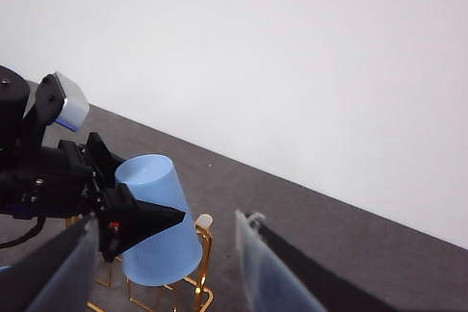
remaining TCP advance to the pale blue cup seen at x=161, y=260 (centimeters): 22.3
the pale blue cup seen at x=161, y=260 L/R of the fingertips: left
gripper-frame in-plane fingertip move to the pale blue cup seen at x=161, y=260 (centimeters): left 1.4, down 17.1
